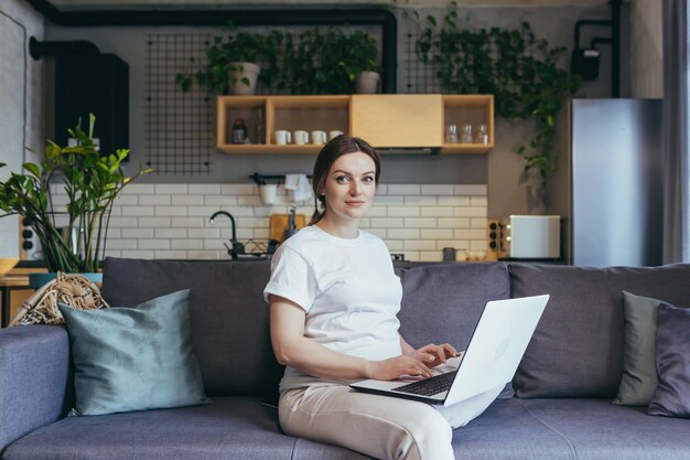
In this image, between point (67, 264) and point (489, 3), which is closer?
point (67, 264)

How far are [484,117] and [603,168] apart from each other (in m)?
1.10

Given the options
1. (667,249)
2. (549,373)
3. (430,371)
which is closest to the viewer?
(430,371)

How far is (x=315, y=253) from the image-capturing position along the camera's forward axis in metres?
2.05

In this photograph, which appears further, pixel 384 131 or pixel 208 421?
pixel 384 131

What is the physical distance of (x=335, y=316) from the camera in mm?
2043

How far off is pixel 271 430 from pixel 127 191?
13.2 ft

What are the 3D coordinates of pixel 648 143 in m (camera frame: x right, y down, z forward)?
(1.86, -0.53, 4.71)

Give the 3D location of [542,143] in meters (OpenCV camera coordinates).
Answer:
(1.41, -0.61, 5.47)

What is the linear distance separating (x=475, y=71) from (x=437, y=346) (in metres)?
3.92

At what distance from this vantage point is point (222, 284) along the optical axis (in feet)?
8.02

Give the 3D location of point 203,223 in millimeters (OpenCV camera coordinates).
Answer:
(-1037, -48, 5629)

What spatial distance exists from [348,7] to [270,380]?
3.89 m

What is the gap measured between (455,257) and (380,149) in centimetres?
92

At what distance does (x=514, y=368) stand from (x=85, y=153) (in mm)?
1554

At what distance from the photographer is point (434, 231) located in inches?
219

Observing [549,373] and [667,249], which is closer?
[549,373]

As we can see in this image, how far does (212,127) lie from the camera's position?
5.69m

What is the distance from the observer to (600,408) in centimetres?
221

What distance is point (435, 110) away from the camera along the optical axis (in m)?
5.21

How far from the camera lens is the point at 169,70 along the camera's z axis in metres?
5.70

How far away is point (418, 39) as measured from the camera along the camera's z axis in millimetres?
5633

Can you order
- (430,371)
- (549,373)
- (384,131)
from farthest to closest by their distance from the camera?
(384,131), (549,373), (430,371)
